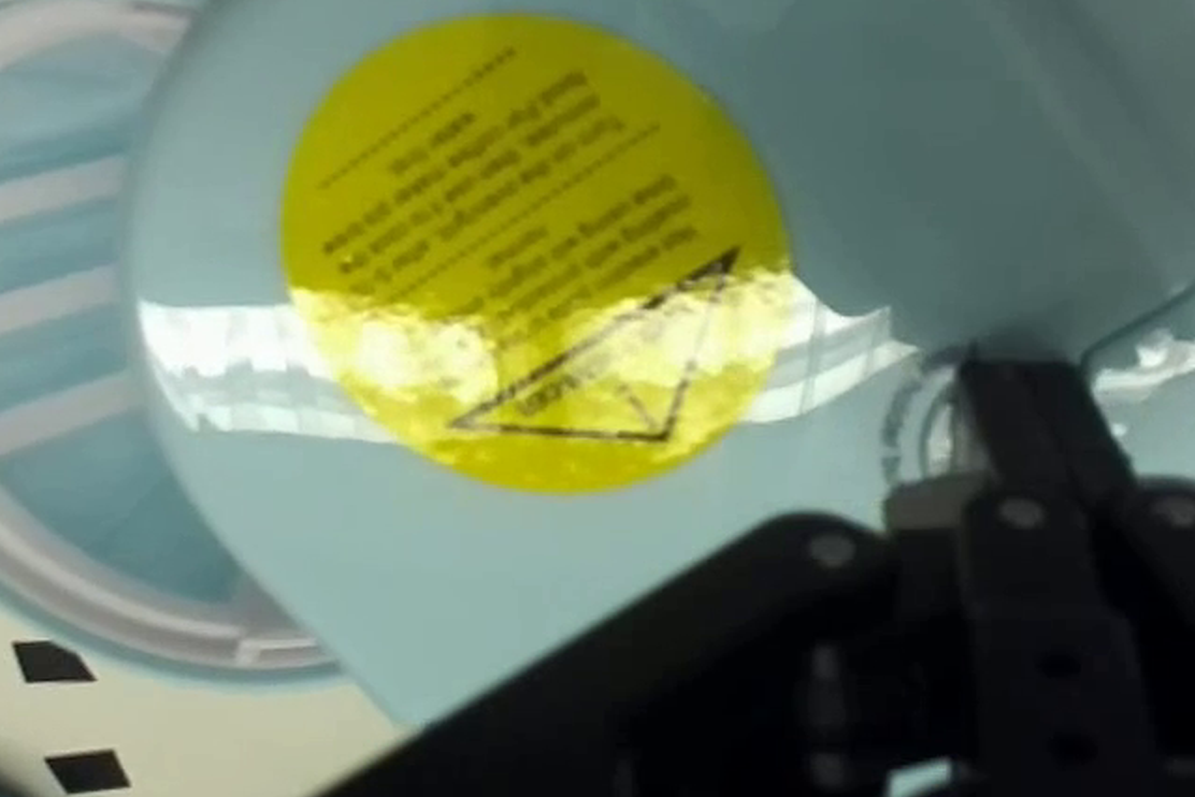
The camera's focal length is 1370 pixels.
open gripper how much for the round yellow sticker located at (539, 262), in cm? 7 centimeters
